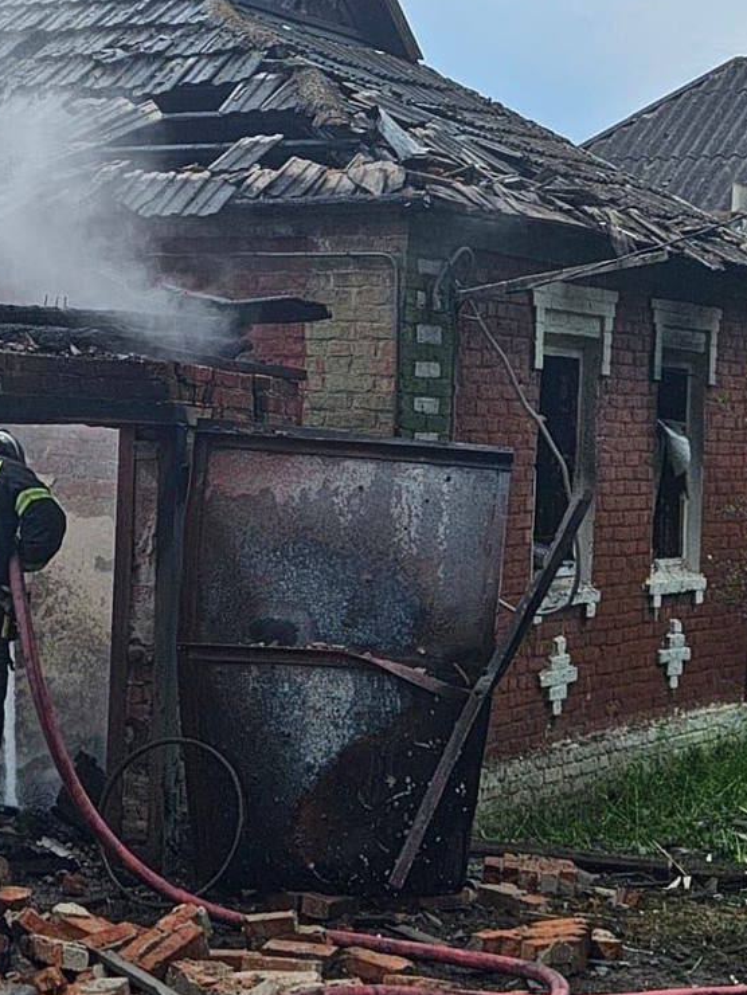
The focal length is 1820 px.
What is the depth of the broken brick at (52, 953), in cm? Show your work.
Endpoints: (24, 945), (90, 962)
Real span ≈ 22.2 cm
Span in pixels = sqrt((90 - 24)^2 + (962 - 945)^2) = 68 px
Distance = focal length * real span / span in pixels = 1820 * 22.2 / 68 = 594.2 cm
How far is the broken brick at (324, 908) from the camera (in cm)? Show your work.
Endpoints: (298, 906), (355, 911)
Real span ≈ 22.0 cm
Span in pixels = sqrt((355 - 298)^2 + (911 - 906)^2) = 57 px
Distance = focal length * real span / span in pixels = 1820 * 22.0 / 57 = 702.5 cm
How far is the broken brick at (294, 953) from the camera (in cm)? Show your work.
Endpoints: (259, 950), (337, 957)
Real span ≈ 27.0 cm
Span in pixels = sqrt((337 - 259)^2 + (957 - 950)^2) = 78 px
Distance = focal length * real span / span in pixels = 1820 * 27.0 / 78 = 630.0 cm
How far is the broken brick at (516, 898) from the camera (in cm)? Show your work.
Endpoints: (474, 889), (548, 910)
Real span ≈ 31.4 cm
Span in pixels = sqrt((548 - 474)^2 + (910 - 889)^2) = 77 px
Distance = focal length * real span / span in pixels = 1820 * 31.4 / 77 = 742.2 cm
